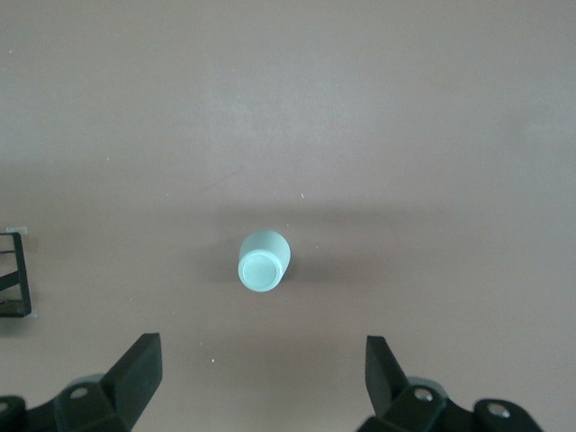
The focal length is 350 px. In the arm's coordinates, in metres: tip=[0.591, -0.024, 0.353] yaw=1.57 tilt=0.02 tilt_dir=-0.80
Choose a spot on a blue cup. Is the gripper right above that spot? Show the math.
Blue cup: pixel (265, 251)
Where the gripper would land: (284, 225)
Error right in the picture: about -0.022 m
Error up in the picture: about -0.019 m
Picture right, in the arm's axes = (cos(yaw), sin(yaw)) = (cos(1.57), sin(1.57)) = (0.001, 1.000)
Picture up, in the arm's axes = (-sin(yaw), cos(yaw)) = (-1.000, 0.001)
Move = error right * picture right + error up * picture up = -0.022 * (0.001, 1.000) + (-0.019) * (-1.000, 0.001) = (0.019, -0.022) m
Target = tip + move = (0.591, -0.024) + (0.019, -0.022) = (0.610, -0.046) m
Distance to move = sqrt(0.019^2 + (-0.022)^2) = 0.029 m
Lined up (within 0.02 m)? 0.029 >= 0.02, so no
